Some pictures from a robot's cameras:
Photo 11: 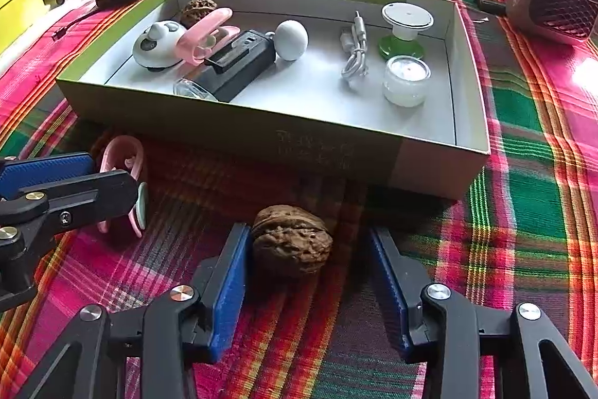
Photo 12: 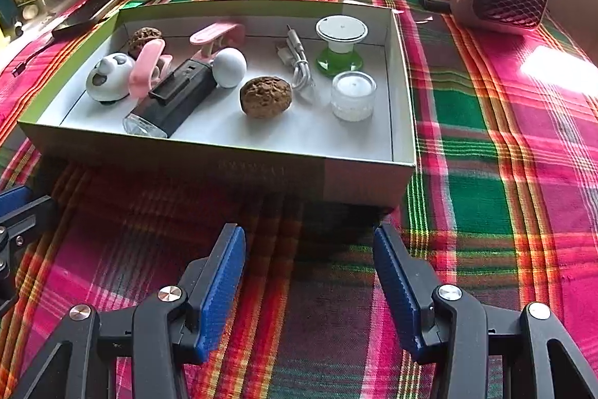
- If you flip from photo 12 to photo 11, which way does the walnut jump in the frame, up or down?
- Down
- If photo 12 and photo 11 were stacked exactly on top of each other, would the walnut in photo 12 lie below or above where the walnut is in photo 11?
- Above
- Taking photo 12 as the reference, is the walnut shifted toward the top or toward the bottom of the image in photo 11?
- Toward the bottom
